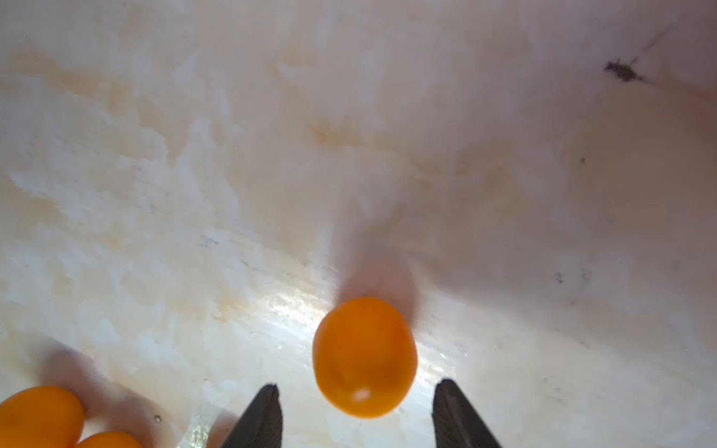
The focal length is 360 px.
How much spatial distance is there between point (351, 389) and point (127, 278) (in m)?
0.100

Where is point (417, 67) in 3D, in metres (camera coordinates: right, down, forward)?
(0.018, -0.044, 0.105)

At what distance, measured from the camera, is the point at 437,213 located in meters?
0.116

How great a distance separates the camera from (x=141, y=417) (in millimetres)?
160

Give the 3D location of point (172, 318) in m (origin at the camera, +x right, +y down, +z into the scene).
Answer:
(-0.073, 0.034, 0.144)

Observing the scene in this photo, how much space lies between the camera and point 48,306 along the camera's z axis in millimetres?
154

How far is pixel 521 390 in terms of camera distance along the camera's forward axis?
0.126 meters

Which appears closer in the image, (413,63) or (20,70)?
(413,63)

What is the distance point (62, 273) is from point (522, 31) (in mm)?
188

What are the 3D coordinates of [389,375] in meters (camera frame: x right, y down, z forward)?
(0.009, 0.040, 0.104)

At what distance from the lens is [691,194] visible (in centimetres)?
10.2

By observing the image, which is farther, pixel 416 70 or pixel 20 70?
pixel 20 70

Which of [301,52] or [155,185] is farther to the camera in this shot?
[155,185]

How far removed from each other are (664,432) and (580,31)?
0.123 metres

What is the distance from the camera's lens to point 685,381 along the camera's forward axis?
116 millimetres

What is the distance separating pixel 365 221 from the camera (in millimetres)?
120

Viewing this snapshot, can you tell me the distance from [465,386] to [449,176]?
7.0 cm

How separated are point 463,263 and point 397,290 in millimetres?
24

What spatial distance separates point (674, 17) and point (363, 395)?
0.128m

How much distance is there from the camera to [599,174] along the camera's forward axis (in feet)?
0.344

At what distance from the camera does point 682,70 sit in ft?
0.310
